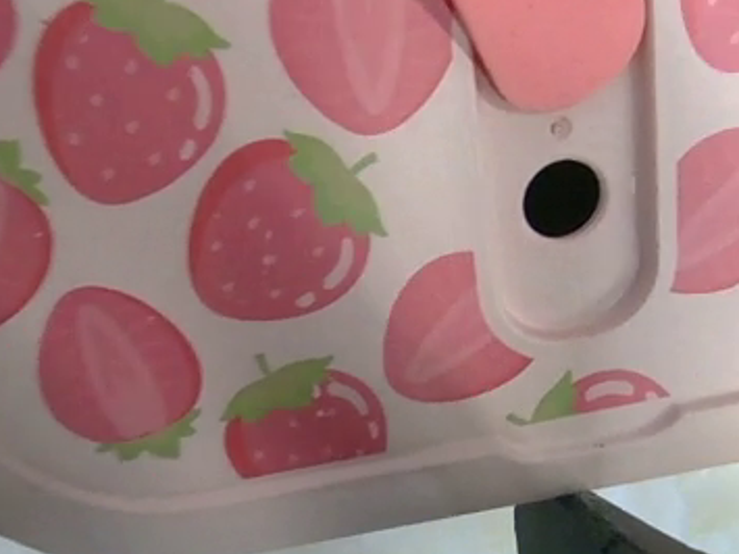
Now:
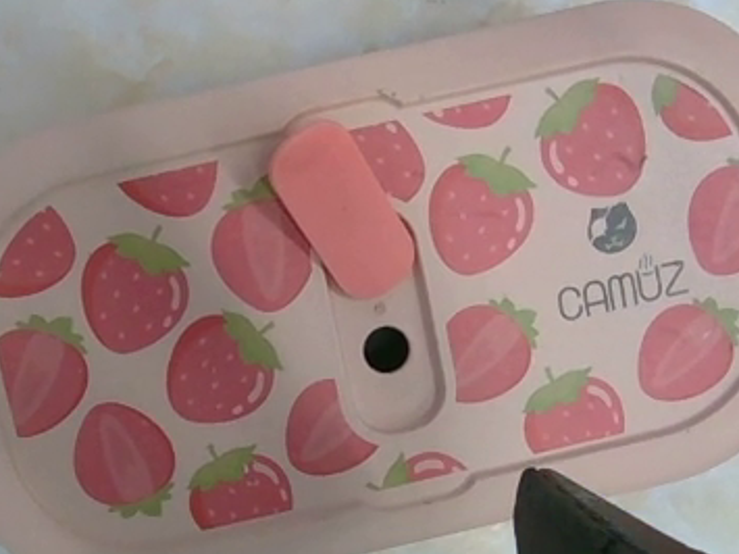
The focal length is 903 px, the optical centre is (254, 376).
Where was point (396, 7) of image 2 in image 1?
out of view
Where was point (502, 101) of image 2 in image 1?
out of view
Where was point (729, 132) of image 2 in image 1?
out of view
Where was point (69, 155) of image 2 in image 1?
out of view
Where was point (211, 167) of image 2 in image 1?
out of view
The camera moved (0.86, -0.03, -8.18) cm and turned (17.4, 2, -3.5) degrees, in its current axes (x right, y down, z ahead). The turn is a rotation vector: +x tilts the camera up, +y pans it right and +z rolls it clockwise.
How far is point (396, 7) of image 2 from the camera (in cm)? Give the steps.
Same point in image 1: out of view, so can't triangulate
Depth ≈ 22.6 cm
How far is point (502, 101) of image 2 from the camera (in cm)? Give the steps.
Same point in image 1: out of view, so can't triangulate
Depth ≈ 18.2 cm
